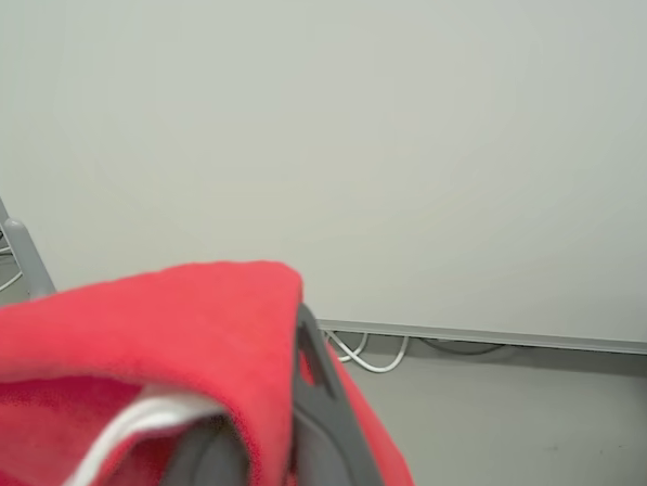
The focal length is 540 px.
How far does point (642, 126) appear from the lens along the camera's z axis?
564mm

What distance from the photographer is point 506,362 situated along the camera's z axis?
78.8 centimetres

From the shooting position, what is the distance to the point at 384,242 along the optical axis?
2.281ft

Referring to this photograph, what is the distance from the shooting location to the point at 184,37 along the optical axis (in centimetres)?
60.5

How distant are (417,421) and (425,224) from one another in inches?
10.54

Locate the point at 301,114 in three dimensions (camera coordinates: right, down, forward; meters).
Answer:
(-0.027, -0.147, 0.626)

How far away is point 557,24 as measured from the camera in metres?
0.532

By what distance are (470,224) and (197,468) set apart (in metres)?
0.624

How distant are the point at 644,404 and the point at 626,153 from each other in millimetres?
347

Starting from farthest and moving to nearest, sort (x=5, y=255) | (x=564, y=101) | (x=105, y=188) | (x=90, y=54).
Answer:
(x=5, y=255)
(x=105, y=188)
(x=90, y=54)
(x=564, y=101)

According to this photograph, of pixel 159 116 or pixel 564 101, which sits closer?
pixel 564 101

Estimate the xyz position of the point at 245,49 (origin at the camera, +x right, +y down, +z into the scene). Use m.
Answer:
(-0.088, -0.214, 0.600)

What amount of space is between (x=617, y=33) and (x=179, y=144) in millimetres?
488

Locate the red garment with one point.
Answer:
(63,425)

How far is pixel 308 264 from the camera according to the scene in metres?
0.736

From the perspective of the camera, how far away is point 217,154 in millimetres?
676

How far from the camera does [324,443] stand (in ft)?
0.227

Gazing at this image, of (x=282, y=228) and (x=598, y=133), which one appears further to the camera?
(x=282, y=228)
